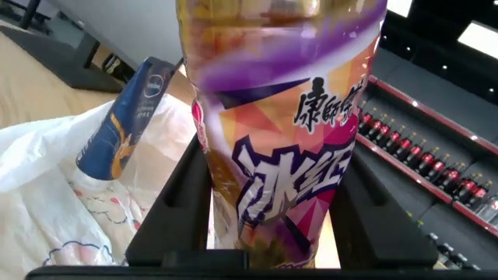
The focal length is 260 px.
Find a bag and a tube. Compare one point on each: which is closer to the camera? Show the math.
Bag: pixel (47, 194), depth ~ 27.7 cm
Tube: pixel (128, 124), depth ~ 30.5 cm
Depths: 27.7 < 30.5
Closer to the camera: bag
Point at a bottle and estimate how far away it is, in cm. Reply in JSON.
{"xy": [280, 132], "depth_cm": 6.8}
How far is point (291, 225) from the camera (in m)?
0.09
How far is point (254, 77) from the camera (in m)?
0.06
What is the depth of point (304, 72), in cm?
6.0
